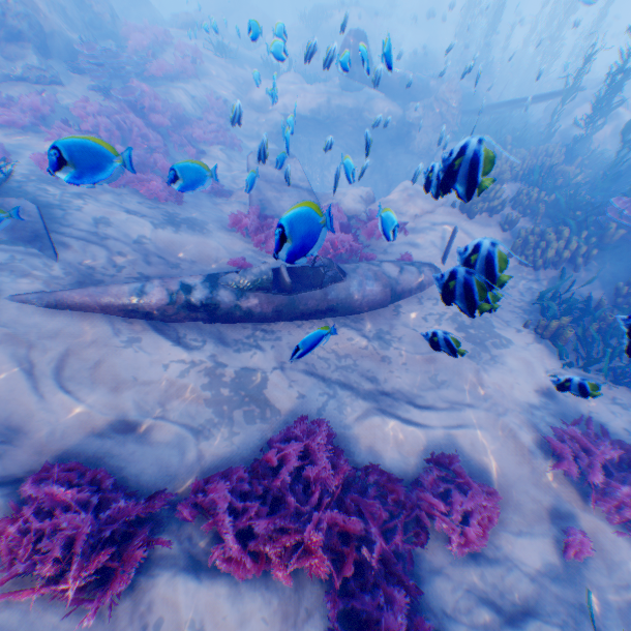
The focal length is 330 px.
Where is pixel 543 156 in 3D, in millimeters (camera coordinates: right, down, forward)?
(8843, -6171, 13009)

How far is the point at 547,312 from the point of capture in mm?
7491

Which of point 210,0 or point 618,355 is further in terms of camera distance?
point 210,0

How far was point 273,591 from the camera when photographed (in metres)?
3.75

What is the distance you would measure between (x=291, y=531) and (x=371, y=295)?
15.7ft

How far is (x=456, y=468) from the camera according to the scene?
194 inches

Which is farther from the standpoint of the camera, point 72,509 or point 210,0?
point 210,0

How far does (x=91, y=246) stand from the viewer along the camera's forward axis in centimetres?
623

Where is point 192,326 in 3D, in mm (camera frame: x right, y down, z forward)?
(-2190, 192, 5858)

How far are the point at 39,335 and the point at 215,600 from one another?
4.06 meters

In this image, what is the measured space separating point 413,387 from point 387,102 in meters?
16.5

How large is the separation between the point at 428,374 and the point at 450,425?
3.39 feet

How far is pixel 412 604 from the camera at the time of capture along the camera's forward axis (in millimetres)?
3968

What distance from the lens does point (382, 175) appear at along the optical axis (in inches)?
722

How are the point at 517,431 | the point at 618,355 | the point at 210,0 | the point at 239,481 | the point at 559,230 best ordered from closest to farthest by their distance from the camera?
the point at 239,481
the point at 517,431
the point at 618,355
the point at 559,230
the point at 210,0

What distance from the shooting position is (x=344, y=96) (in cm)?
1790

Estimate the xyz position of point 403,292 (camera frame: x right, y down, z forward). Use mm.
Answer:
(2047, -543, 7735)

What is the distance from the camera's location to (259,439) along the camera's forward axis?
478cm

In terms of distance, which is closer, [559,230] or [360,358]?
[360,358]

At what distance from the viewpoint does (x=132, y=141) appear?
37.1 ft

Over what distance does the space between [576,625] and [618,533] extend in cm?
141

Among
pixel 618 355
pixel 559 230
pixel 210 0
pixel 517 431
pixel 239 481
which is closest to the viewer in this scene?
pixel 239 481

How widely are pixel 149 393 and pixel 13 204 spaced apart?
15.3 feet
